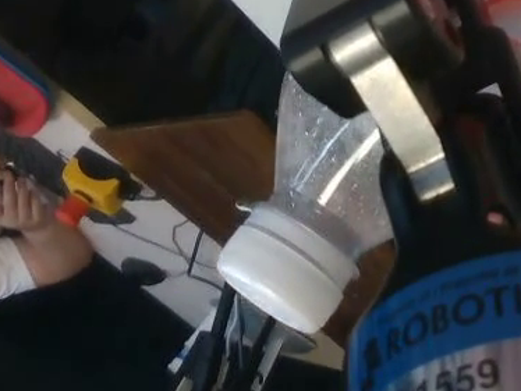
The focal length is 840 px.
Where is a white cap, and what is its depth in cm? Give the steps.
Pixel: (277, 263)
Opposite edges: (235, 235), (338, 304)
Apparent size = √((338 - 235)² + (304 - 235)²) = 124 px
Physical size ≈ 4.4 cm
Distance = focal length · physical size / apparent size = 840 · 4.4 / 124 = 29.8 cm
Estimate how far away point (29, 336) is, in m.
2.282
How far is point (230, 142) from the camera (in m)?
0.935
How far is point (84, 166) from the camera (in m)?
1.277
